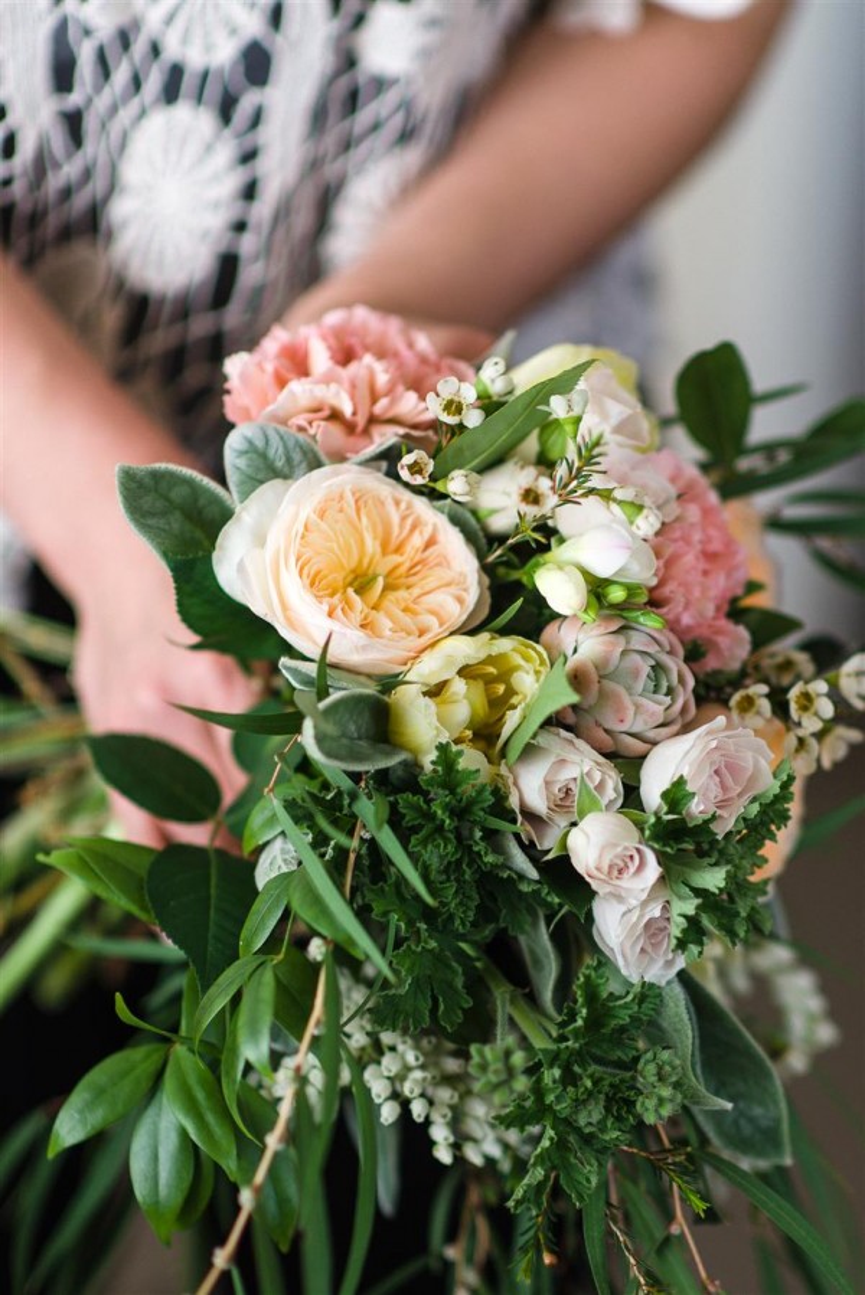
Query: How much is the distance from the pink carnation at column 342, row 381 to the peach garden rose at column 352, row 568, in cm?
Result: About 6.5cm.
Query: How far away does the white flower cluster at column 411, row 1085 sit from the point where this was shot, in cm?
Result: About 45.1cm.
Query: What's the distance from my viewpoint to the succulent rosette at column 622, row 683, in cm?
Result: About 42.2cm.
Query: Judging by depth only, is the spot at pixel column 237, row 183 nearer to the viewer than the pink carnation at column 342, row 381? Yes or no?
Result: No.
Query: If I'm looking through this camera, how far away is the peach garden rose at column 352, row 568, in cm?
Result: About 43.0cm.
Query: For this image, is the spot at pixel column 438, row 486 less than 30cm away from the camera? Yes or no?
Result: No.
